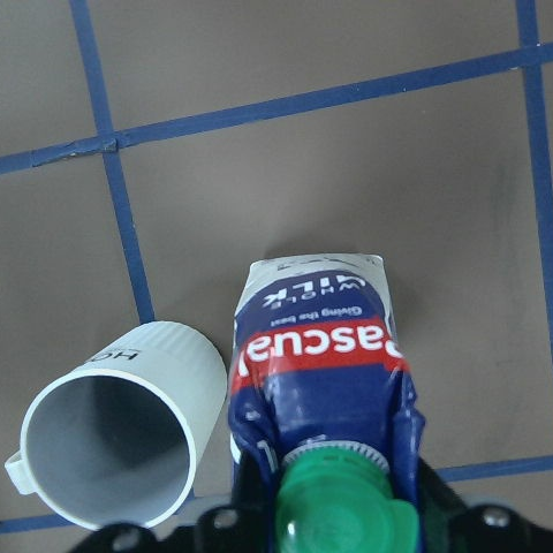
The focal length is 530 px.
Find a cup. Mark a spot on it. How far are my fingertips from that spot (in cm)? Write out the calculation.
Where the fingertips would meet: pixel (329, 473), depth ≈ 16.0 cm
Cup: pixel (116, 432), depth ≈ 32.6 cm
Ahead = object depth - fingertip depth = 32.6 - 16.0 = 16.6 cm
Right of the fingertips ≈ -11.9 cm
Down from the fingertips ≈ 3.8 cm
Distance = sqrt(ahead^2 + right^2 + down^2) = sqrt(16.6^2 + (-11.9)^2 + 3.8^2) = 20.8 cm
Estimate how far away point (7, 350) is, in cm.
34.7
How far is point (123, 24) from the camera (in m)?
0.302
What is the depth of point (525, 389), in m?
0.322
